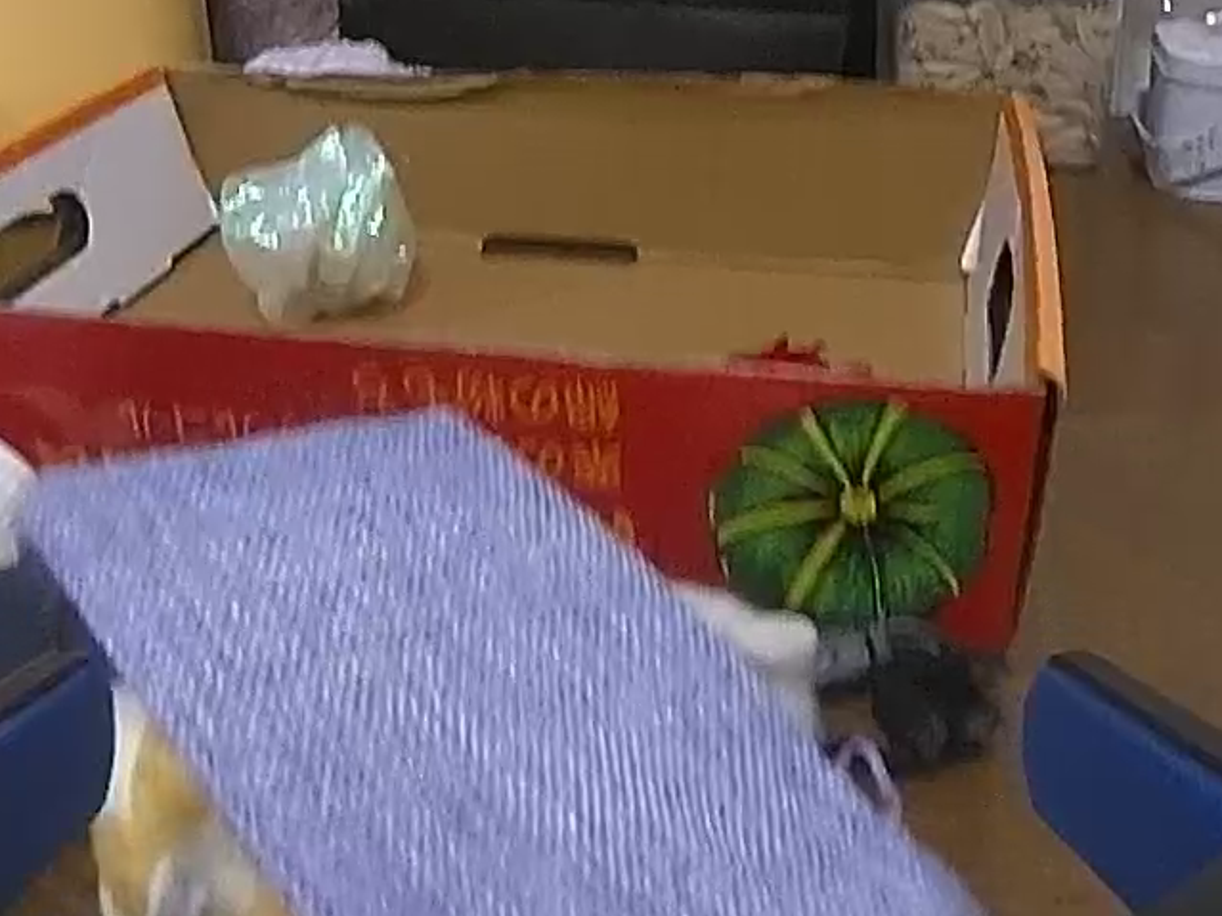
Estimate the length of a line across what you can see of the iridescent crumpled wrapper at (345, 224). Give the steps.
Real size ≈ 6.1 cm
Endpoints: (238, 278), (404, 195)
Size in pixels = √((404 − 238)² + (278 − 195)²) = 186 px
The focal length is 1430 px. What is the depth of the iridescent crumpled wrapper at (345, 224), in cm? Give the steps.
Distance = focal length × real size ÷ size in pixels = 1430 × 6.1 ÷ 186 = 46.9 cm
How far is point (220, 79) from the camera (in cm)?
53.8
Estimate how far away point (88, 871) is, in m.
0.252
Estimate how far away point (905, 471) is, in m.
0.281
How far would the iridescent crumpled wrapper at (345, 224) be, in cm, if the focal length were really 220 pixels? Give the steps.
Distance = focal length × real size ÷ size in pixels = 220 × 6.1 ÷ 186 = 7.2 cm
